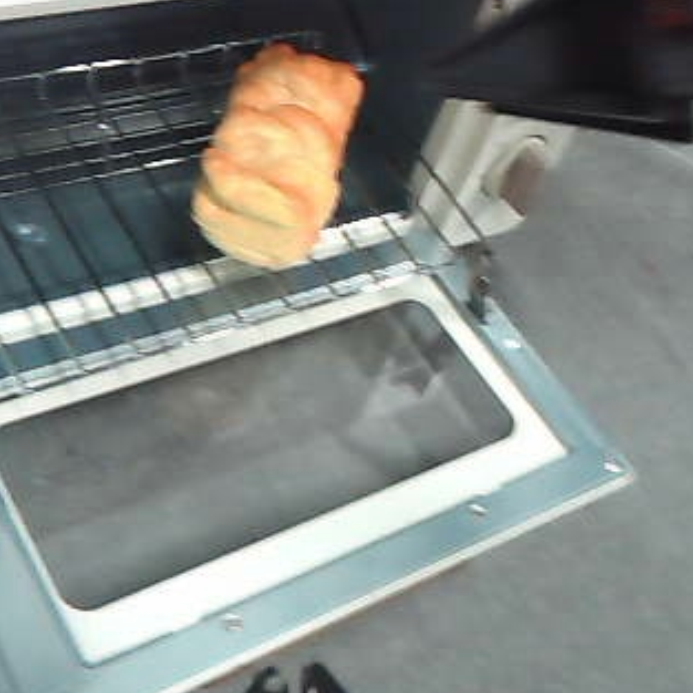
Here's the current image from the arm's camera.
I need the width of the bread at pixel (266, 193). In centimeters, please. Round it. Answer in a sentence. My estimate is 5 cm.
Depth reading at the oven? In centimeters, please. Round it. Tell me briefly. Looks like 46 cm.
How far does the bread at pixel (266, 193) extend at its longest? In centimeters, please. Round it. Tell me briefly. Looks like 9 cm.
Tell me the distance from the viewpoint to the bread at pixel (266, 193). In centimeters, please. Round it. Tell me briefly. Maybe 40 cm.
